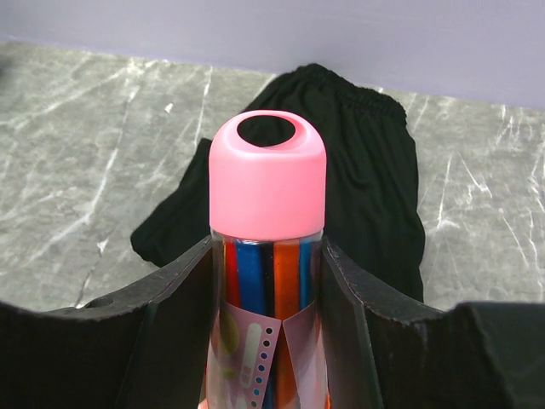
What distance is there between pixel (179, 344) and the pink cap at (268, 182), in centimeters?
about 5.3 centimeters
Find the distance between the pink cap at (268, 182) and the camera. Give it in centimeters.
about 10.5 centimeters
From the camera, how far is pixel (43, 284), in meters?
about 0.326 meters
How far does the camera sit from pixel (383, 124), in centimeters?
about 36.9 centimeters
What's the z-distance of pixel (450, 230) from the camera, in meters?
about 0.352 meters
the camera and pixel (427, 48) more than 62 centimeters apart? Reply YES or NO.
NO
